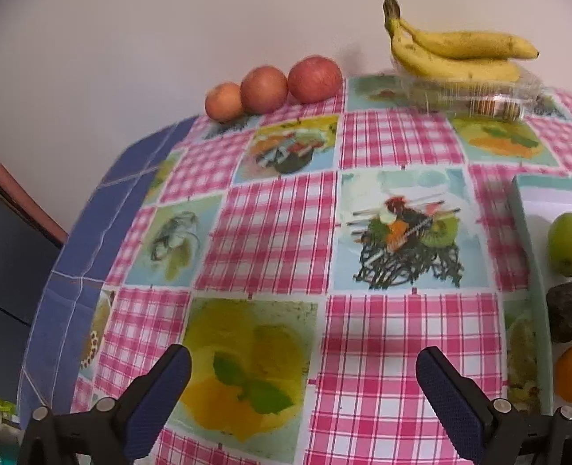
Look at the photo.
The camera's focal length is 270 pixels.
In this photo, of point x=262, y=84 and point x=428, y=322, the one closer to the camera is point x=428, y=322.
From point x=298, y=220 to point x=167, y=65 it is 45.8 centimeters.
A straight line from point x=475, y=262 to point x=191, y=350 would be 23.0 centimeters long.
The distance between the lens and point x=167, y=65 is 43.5 centimeters.
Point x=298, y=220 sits 23.8 centimeters from the camera.
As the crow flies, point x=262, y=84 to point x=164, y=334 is 34.4 centimeters.
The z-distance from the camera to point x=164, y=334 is 21.7 centimeters.
